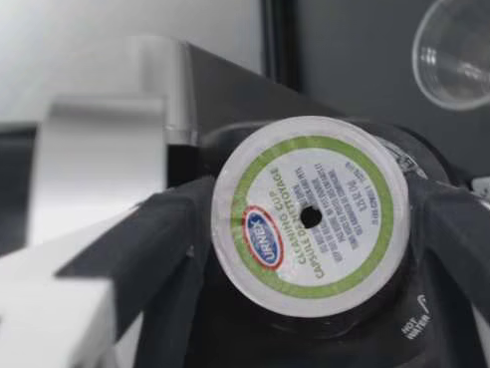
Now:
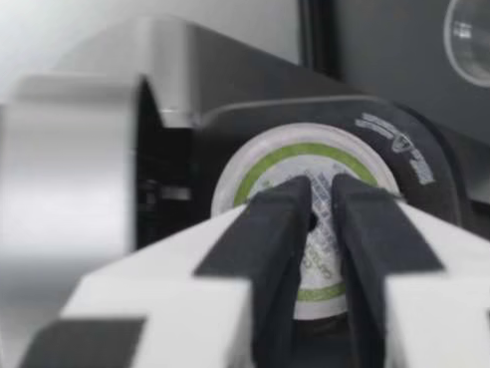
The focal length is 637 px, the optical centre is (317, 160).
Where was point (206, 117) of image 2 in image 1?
[209, 135]
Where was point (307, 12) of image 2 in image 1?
[271, 31]
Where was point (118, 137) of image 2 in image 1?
[153, 154]
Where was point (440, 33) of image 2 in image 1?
[408, 58]
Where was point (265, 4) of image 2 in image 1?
[231, 22]
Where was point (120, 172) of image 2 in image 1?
[155, 187]
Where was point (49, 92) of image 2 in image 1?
[84, 111]
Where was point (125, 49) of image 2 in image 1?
[120, 67]
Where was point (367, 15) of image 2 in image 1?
[332, 37]
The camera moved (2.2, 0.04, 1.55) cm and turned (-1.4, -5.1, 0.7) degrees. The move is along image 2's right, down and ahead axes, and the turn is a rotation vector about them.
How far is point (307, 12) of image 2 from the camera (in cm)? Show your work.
Same point in image 1: (271, 31)
Lens distortion: small
With the camera's turn undone = (271, 31) rotated by (1.4, 5.1, -0.7) degrees = (326, 15)
Shift in x = 326 − 307 = 19 px
Pixels from centre = 326 − 317 = 9 px
Depth = (focal length × move right − pixels from centre × move ahead) / shift = (637 × 2.2 − 9 × 1.55) / 19 = (1401.4 − 13.95) / 19 = 1387.45 / 19 = 73.0 cm
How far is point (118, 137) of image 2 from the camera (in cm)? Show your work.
Same point in image 1: (153, 154)
Lens distortion: small
With the camera's turn undone = (153, 154) rotated by (1.4, 5.1, -0.7) degrees = (212, 140)
Shift in x = 212 − 118 = 94 px
Pixels from centre = 212 − 317 = -105 px
Depth = (focal length × move right − pixels from centre × move ahead) / shift = (637 × 2.2 − (-105) × 1.55) / 94 = (1401.4 − (-162.75)) / 94 = 1564.15 / 94 = 16.6 cm
